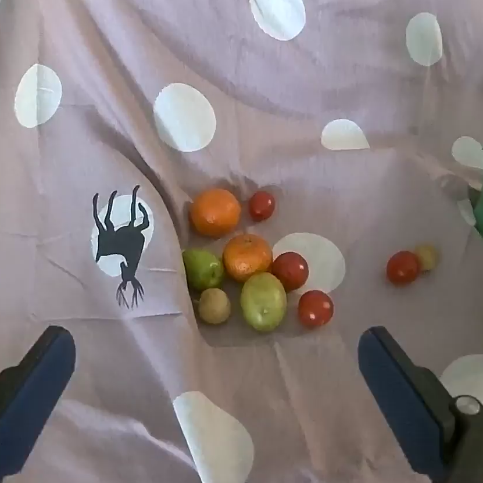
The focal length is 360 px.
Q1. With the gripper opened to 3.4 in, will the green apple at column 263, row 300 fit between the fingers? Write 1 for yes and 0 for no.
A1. 1

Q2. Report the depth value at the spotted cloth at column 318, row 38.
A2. 34.1 cm.

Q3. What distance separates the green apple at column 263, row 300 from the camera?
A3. 25.5 cm.

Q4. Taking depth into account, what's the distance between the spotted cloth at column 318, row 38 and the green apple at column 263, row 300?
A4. 28.6 cm.

